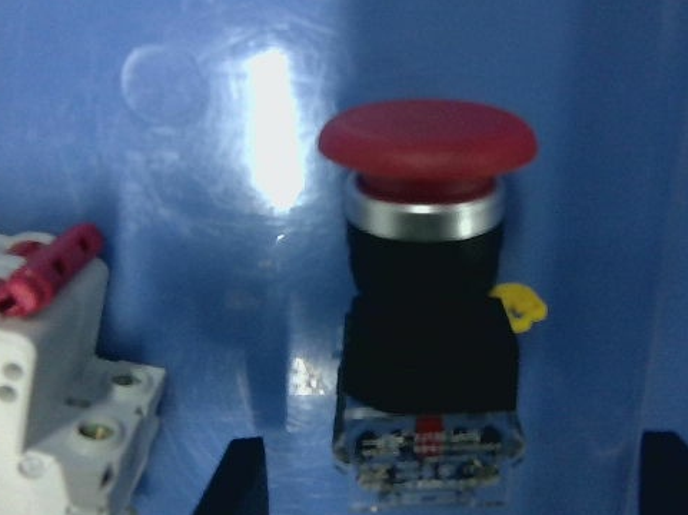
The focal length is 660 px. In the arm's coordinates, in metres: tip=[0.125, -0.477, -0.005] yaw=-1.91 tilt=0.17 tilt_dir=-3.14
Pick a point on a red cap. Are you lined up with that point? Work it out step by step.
Red cap: pixel (416, 149)
Where the gripper would land: (448, 452)
Error right in the picture ≈ -0.009 m
Error up in the picture ≈ 0.080 m
Picture right, in the arm's axes = (cos(yaw), sin(yaw)) = (cos(-1.91), sin(-1.91)) = (-0.333, -0.943)
Picture up, in the arm's axes = (-sin(yaw), cos(yaw)) = (0.943, -0.333)
Move = error right × picture right + error up × picture up = -0.009 × (-0.333, -0.943) + 0.080 × (0.943, -0.333) = (0.078, -0.018) m
Target = tip + move = (0.125, -0.477) + (0.078, -0.018) = (0.203, -0.495) m
Length of the move = √(0.078² + (-0.018)²) = 0.080 m
Lined up (within 0.02 m)? 0.080 ≥ 0.02, so no
